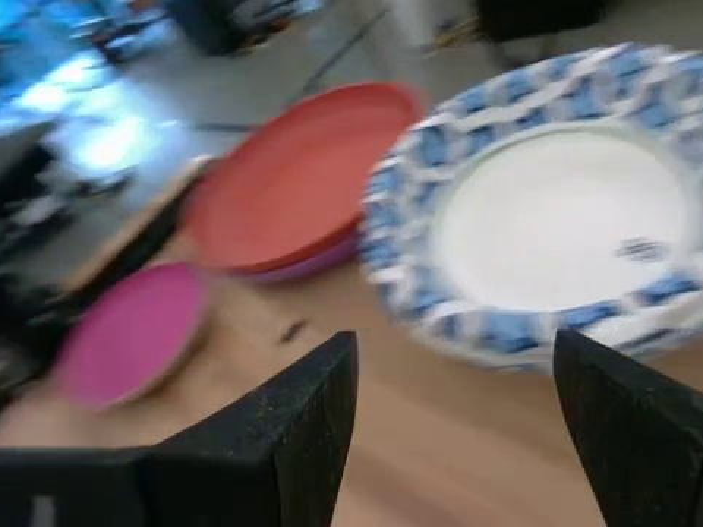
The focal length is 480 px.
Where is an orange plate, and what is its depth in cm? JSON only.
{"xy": [271, 211], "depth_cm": 36.4}
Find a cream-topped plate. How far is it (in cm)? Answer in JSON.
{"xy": [588, 202], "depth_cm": 22.9}
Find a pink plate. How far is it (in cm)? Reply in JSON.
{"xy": [135, 331], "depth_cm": 60.8}
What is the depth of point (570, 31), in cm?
229.4
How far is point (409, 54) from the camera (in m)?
2.933
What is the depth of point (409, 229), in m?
0.238
